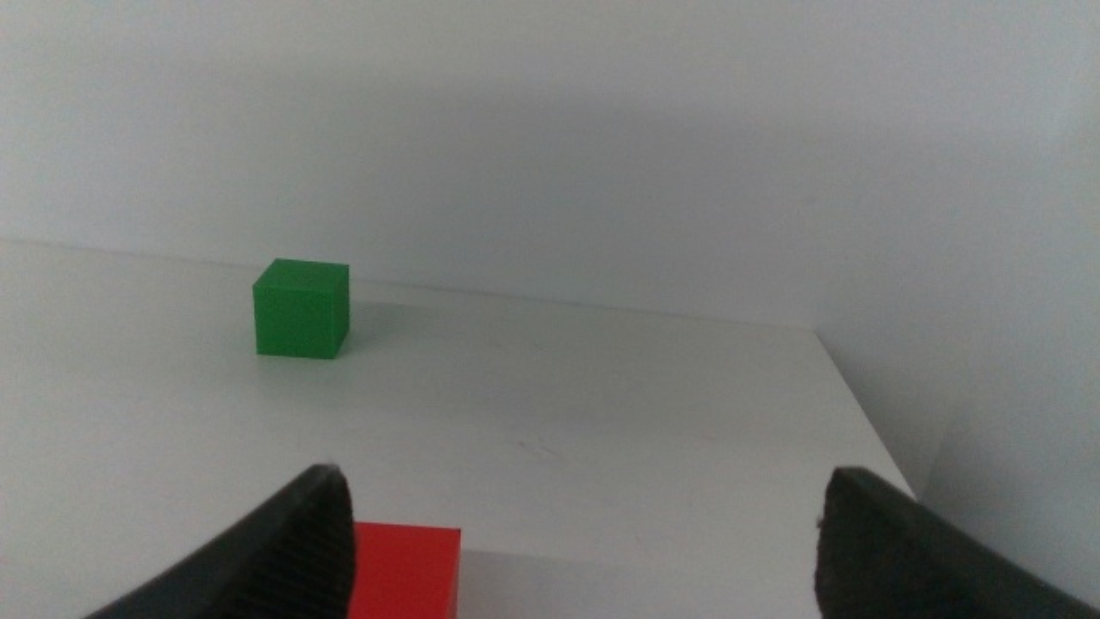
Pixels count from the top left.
Q: What distance is the green cube at (303,308) from the camera at in meters?
A: 0.518
Q: What's the distance to the red cube at (408,569) from the camera position in meters?
A: 0.286
Q: Tell me how wide the green cube at (303,308) is. Use meters.
A: 0.063
